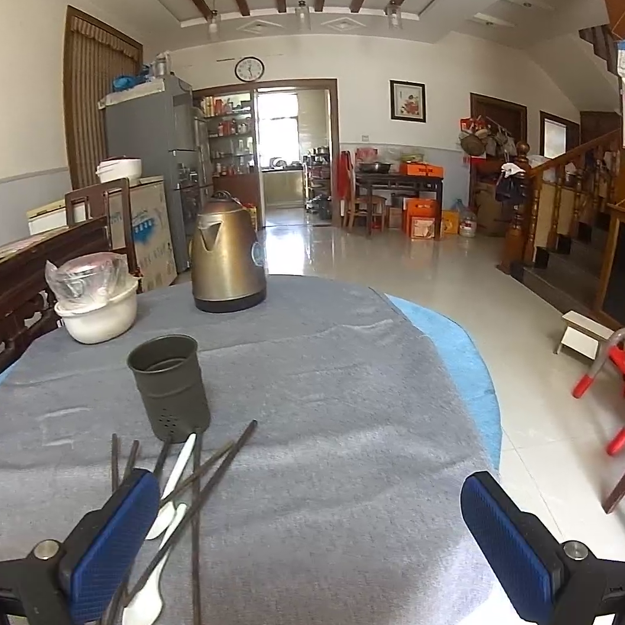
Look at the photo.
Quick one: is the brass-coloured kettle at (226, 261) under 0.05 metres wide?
No
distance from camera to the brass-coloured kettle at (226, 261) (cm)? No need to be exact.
67 centimetres
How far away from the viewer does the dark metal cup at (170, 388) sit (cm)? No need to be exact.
37 centimetres
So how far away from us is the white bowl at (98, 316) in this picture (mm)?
592 millimetres
